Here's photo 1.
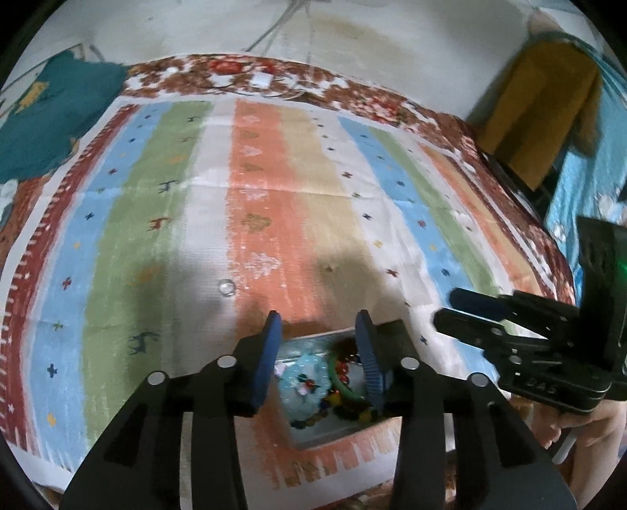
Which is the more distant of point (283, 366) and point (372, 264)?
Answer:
point (372, 264)
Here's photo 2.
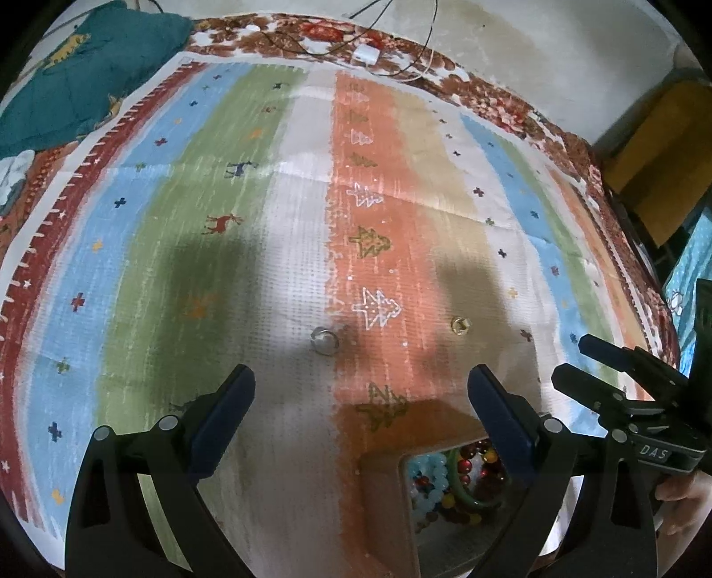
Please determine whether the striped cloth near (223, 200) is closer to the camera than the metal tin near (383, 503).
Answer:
Nope
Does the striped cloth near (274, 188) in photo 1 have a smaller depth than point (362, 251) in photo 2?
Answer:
Nope
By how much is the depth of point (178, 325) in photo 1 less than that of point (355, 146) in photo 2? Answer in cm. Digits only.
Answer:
13
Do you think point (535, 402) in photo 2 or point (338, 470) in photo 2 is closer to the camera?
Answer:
point (338, 470) in photo 2
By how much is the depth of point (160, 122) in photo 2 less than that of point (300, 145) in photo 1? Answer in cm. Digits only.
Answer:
24
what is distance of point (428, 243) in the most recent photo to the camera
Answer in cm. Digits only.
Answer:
29
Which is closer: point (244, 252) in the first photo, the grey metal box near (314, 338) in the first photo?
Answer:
grey metal box near (314, 338) in the first photo
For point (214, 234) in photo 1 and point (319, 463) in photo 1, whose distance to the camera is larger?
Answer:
point (214, 234) in photo 1
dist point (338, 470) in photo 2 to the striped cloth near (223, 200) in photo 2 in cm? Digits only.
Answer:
26
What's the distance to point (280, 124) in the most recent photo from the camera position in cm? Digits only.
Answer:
32
